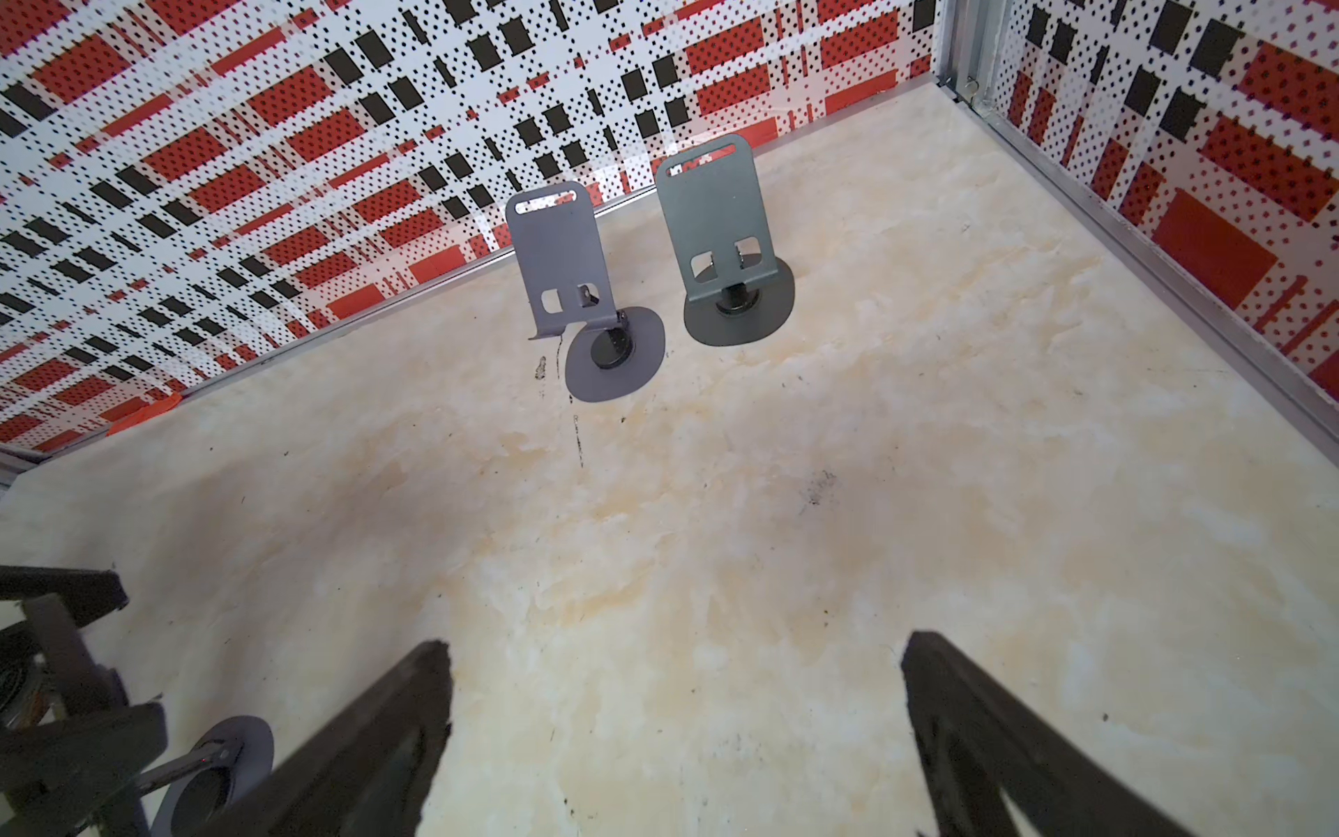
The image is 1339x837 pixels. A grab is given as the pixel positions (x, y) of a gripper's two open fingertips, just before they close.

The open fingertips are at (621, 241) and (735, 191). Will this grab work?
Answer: No

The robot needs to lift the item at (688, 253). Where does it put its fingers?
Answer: [[649, 223], [782, 187]]

